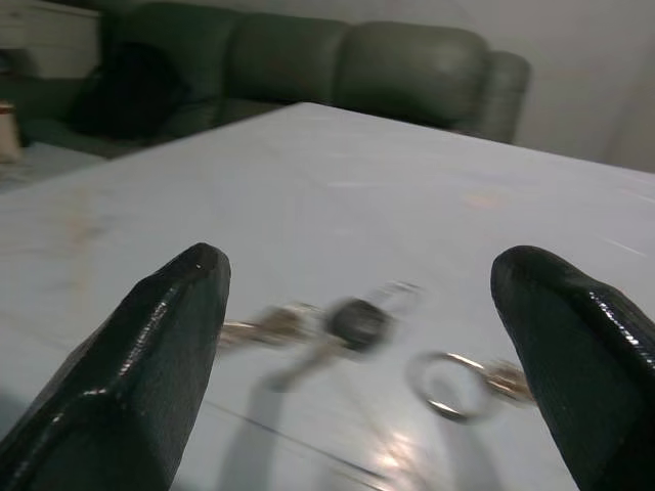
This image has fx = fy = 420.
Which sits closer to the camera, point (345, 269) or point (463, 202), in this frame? point (345, 269)
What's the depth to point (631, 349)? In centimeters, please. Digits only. 6.2
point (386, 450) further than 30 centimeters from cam no
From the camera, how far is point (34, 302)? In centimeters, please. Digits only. 22.4
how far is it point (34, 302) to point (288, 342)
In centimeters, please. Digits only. 13.9
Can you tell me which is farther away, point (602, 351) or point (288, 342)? point (288, 342)
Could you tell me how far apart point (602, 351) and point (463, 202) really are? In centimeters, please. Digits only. 41.0
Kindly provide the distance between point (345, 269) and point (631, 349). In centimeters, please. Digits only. 23.4
